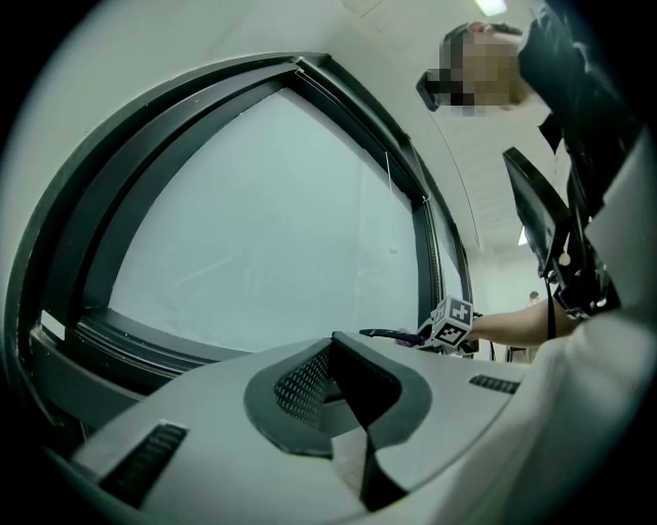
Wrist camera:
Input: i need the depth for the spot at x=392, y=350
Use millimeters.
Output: About 79 mm
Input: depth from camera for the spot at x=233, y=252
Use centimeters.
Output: About 20.5 cm
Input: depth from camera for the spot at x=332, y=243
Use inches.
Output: About 13.2 in
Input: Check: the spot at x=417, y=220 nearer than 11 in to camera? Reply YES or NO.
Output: NO
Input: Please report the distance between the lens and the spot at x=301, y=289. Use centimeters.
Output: About 26.6 cm
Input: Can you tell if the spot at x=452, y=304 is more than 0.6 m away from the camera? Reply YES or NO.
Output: NO
